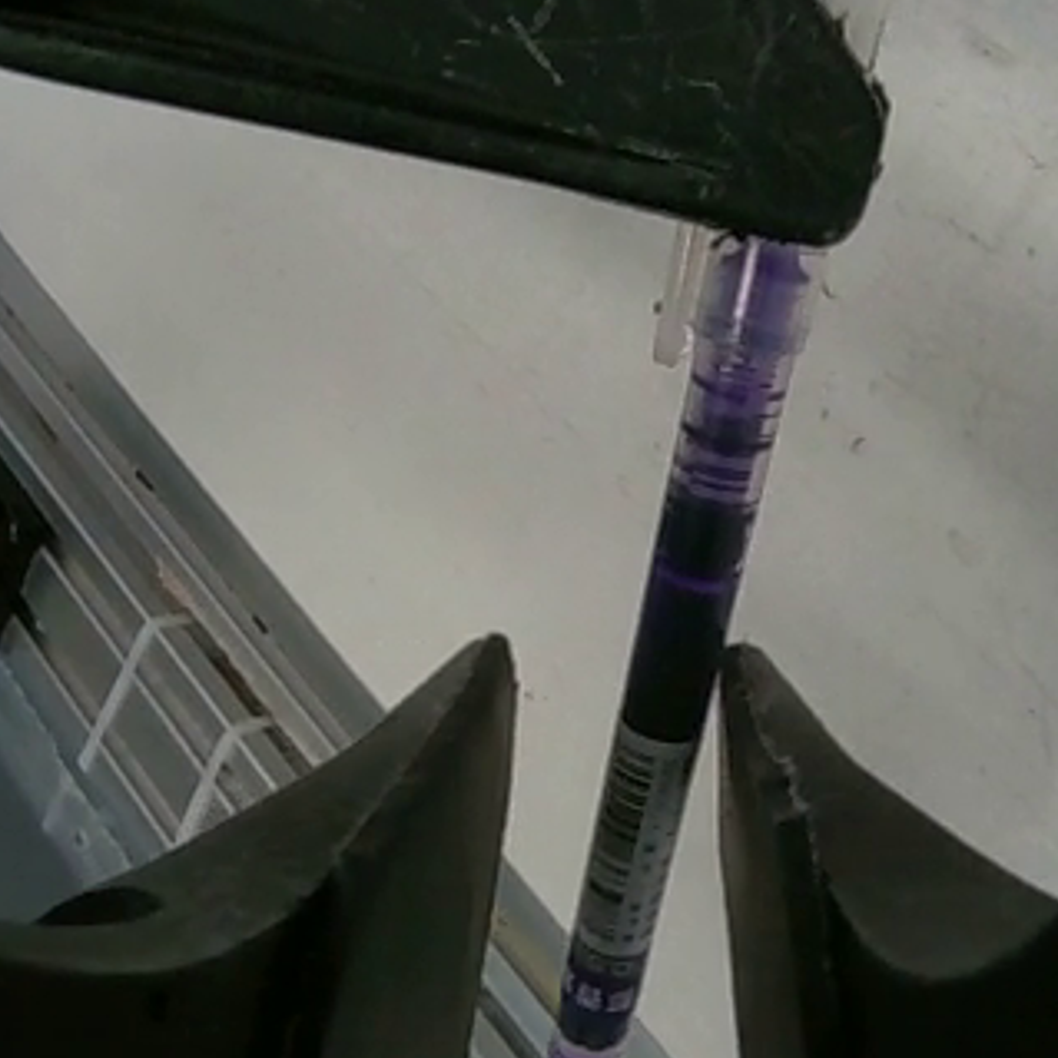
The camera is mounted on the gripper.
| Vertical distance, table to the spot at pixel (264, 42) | 16.7 cm |
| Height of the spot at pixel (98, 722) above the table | 0.0 cm |
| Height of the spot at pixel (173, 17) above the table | 17.1 cm |
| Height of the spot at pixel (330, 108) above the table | 16.6 cm |
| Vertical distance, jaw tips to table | 11.8 cm |
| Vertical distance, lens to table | 23.8 cm |
